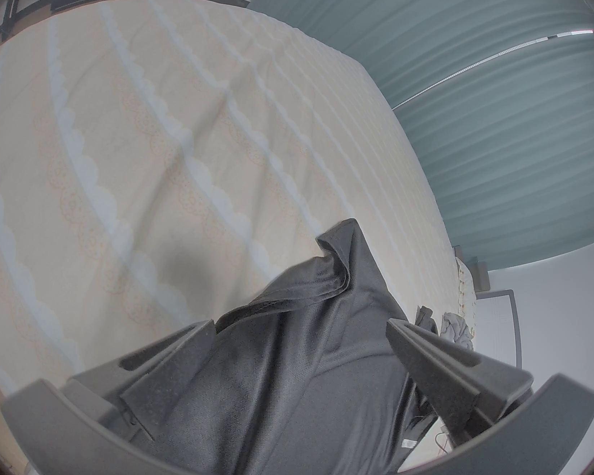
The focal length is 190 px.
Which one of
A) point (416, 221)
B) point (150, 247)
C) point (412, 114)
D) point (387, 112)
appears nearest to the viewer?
point (150, 247)

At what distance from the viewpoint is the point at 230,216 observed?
145 mm

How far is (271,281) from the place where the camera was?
0.157m

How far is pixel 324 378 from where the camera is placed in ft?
0.553

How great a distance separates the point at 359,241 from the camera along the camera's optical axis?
9.60 inches

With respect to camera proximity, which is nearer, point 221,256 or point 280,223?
point 221,256

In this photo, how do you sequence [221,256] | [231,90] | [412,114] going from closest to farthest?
[221,256] < [231,90] < [412,114]

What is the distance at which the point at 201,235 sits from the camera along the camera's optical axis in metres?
0.128

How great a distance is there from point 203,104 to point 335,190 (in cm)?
18.8

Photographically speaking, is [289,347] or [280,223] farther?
[280,223]

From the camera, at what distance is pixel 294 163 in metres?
0.206

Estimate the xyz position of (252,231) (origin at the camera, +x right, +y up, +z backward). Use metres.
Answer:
(-0.038, 0.005, -0.155)

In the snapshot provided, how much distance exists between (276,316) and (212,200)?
4.27 inches

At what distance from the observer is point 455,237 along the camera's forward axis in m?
1.355

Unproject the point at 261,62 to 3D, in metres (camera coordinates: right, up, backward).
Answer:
(-0.055, 0.265, -0.213)

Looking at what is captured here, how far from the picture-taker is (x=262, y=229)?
162 millimetres

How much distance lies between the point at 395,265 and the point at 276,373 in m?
0.287

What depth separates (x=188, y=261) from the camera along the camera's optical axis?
119mm

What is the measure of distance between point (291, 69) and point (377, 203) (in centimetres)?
29.8

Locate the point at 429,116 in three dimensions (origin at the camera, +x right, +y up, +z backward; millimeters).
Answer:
(917, 830, -965)

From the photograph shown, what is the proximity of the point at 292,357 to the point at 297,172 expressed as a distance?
18.8 centimetres

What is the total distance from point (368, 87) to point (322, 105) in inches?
23.89

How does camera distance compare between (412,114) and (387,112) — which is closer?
(387,112)
